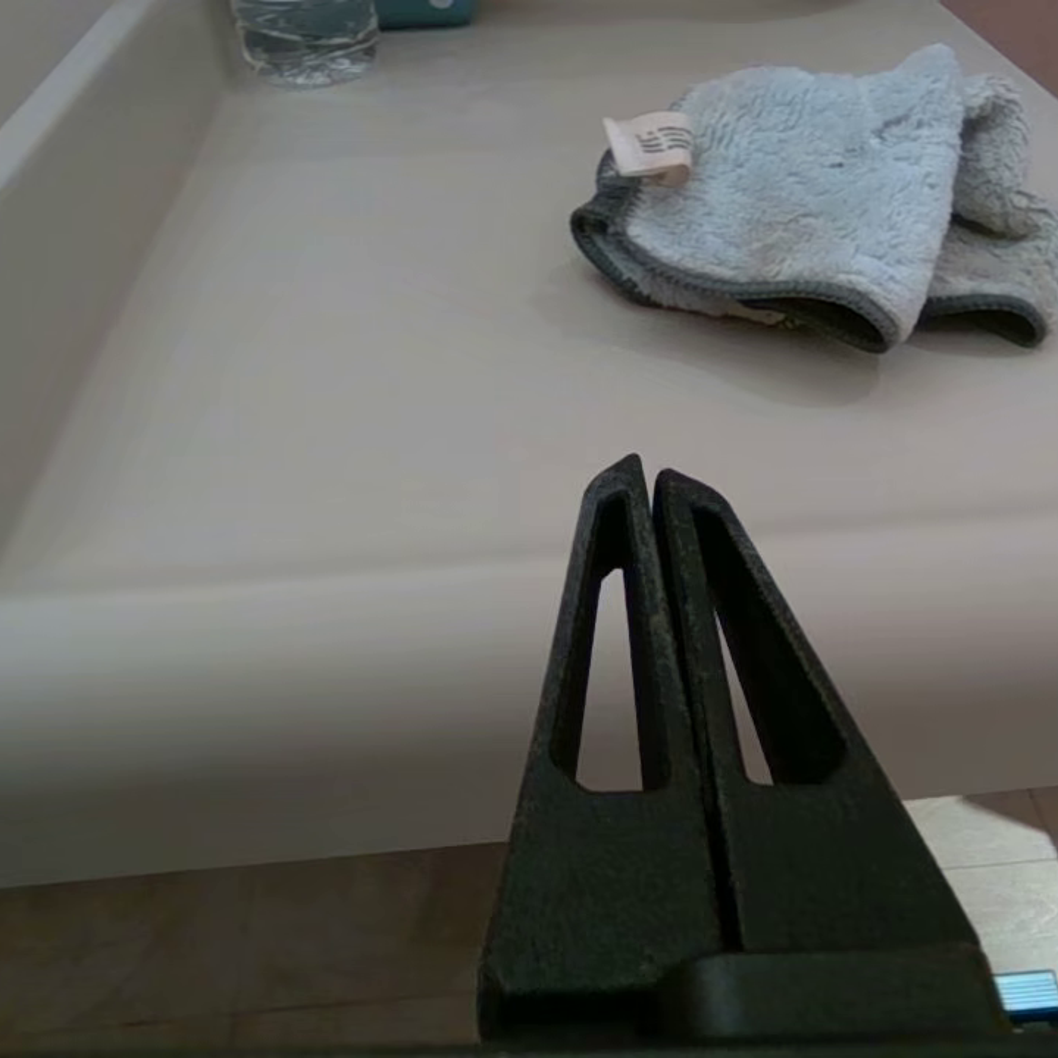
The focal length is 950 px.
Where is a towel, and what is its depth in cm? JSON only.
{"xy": [851, 225], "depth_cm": 25.7}
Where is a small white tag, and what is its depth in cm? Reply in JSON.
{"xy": [648, 141], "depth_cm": 26.1}
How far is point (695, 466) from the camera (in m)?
0.242
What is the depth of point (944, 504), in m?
0.231
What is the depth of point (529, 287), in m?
0.303
